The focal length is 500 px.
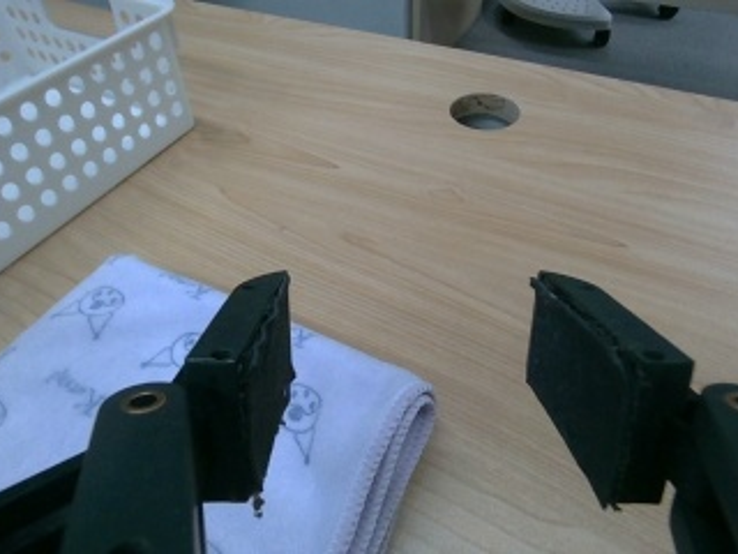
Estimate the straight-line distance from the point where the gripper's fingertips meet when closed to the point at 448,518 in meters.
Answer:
0.11

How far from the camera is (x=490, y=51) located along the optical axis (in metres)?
1.65

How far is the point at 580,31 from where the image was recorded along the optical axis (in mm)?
1699

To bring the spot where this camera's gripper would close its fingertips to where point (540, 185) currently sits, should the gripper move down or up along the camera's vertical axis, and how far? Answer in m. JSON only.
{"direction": "up", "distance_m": 0.061}

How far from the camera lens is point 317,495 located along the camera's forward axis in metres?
0.16

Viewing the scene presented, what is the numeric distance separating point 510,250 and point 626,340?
199 millimetres

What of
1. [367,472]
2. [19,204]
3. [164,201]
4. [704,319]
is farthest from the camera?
[164,201]

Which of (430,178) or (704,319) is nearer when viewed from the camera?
(704,319)

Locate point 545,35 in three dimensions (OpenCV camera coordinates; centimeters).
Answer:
(60.1, -82.2, 169.8)

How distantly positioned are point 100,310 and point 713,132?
0.38 m

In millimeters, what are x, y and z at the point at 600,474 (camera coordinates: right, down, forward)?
(35, 30, 76)

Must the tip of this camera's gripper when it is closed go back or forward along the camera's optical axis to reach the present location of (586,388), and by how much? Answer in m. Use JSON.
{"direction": "back", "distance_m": 0.033}

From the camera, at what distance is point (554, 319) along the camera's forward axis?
91mm

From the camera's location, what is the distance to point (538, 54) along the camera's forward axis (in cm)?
162.1

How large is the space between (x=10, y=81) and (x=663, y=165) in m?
0.50

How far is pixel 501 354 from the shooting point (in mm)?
225

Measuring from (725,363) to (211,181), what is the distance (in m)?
0.29

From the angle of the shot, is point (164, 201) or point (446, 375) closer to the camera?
point (446, 375)

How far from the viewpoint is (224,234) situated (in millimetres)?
285

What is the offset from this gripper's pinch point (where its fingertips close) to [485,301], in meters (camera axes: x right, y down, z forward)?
(0.048, 0.005, 0.133)

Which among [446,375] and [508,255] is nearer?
[446,375]

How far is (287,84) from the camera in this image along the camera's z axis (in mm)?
397

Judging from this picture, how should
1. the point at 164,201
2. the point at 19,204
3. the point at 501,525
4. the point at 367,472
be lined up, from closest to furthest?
the point at 367,472
the point at 501,525
the point at 19,204
the point at 164,201

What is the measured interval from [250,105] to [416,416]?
0.955 ft

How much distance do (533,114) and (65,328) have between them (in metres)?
0.32

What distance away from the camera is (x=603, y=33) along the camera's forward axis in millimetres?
1615

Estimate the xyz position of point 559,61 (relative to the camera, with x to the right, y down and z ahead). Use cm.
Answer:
(60.4, -68.5, 158.3)
